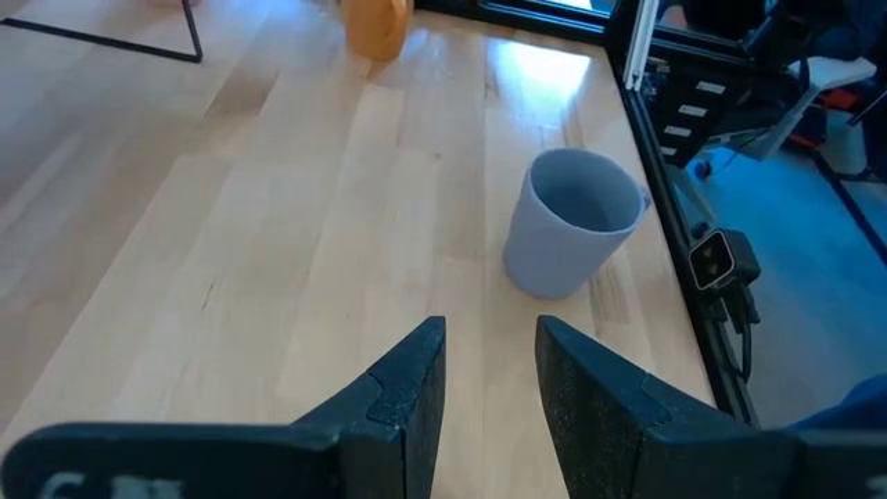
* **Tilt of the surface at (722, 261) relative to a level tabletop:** 78°
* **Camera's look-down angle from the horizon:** 51°
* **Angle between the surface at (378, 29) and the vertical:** 6°
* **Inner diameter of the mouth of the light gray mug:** 3.2 inches
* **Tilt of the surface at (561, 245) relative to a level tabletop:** 84°
